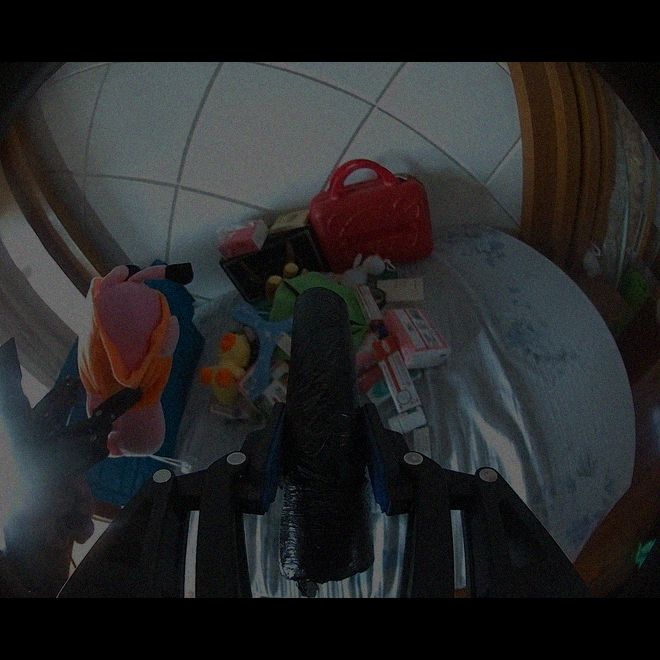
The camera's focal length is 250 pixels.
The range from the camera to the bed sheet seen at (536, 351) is 15 in.
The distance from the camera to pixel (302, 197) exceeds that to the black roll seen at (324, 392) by 21 in.
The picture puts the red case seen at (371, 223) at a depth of 22 in.
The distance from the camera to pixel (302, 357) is 5 in.
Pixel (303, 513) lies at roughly 3 in from the camera.
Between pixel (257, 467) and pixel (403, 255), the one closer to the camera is pixel (257, 467).
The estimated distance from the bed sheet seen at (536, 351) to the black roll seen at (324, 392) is 20 in.
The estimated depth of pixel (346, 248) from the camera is 24 in.
